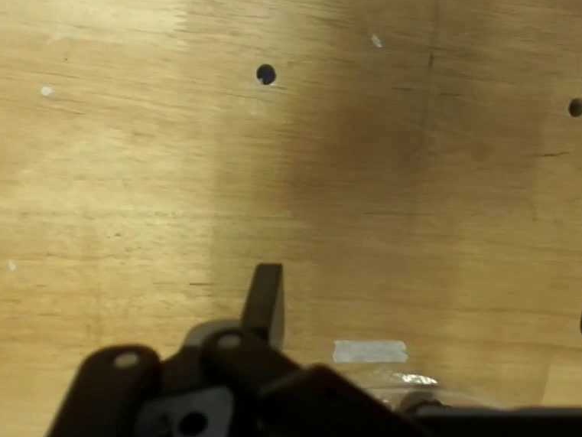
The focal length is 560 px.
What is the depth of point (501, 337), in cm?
31.2
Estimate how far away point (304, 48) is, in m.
0.268
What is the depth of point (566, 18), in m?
0.276
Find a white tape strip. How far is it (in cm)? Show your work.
Location: (370, 352)
Edges: (333, 352), (406, 352)
Size in pixels = 406 - 333 = 73 px
Physical size ~ 4.1 cm
Depth = focal length * physical size / size in pixels = 560 * 4.1 / 73 = 31.5 cm
